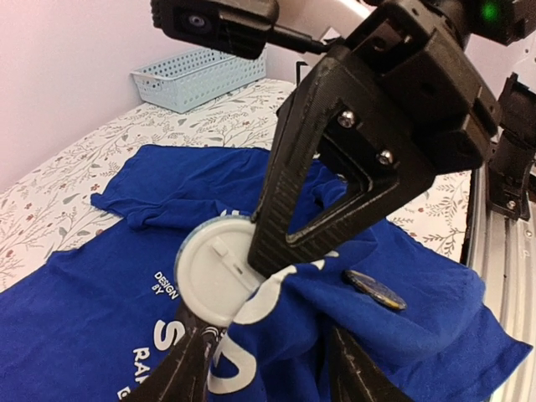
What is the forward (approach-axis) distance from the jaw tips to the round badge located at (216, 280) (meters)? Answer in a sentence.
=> Ignoring sideways offset, the round badge located at (216, 280) is ahead of the fingertips along the tool axis by 0.014 m.
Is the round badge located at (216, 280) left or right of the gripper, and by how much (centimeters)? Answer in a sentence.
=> The lateral offset of the round badge located at (216, 280) from the gripper fingertips is 1.8 cm left.
